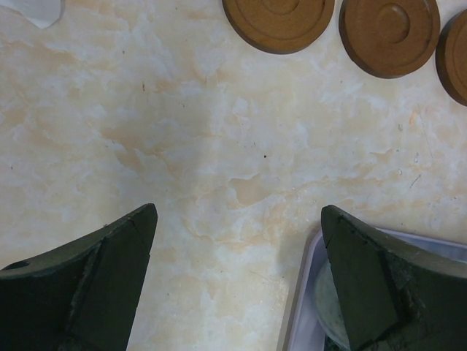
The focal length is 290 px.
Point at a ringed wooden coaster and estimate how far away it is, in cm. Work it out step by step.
Pixel: (451, 53)
Edge pixels: (451, 20), (451, 96)
Size in pixels = 96 - 20 = 76 px
Real size ≈ 7.9 cm
Depth = focal length * real size / size in pixels = 290 * 7.9 / 76 = 30.1 cm
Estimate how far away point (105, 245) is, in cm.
9.5
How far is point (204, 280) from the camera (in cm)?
27.0
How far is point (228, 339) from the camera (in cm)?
27.6
